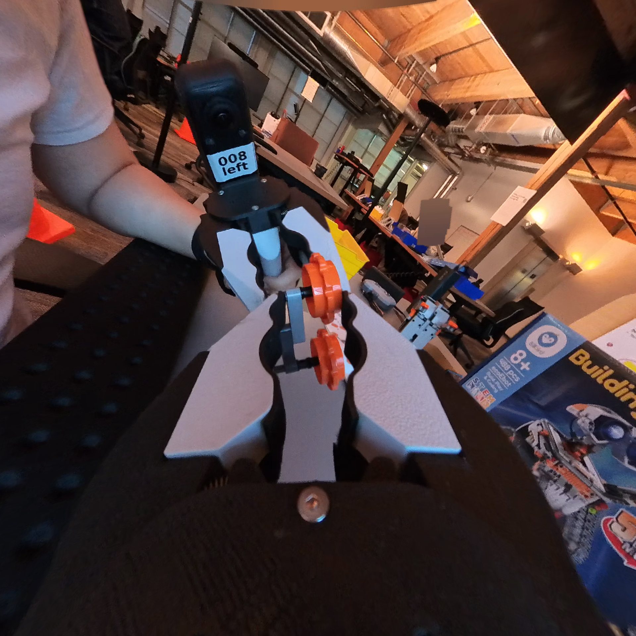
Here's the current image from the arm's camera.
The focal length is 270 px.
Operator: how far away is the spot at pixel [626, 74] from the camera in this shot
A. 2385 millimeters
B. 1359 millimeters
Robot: A
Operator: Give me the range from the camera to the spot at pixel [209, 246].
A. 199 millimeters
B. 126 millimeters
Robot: A
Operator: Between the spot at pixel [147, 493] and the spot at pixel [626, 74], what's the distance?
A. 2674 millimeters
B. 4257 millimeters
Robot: B
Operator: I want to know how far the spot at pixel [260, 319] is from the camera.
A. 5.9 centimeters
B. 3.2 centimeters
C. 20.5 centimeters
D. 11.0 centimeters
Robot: D
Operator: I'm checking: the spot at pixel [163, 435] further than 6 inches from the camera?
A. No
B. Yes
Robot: A
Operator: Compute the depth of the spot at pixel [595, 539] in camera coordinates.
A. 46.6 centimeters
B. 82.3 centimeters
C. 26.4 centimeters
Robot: C
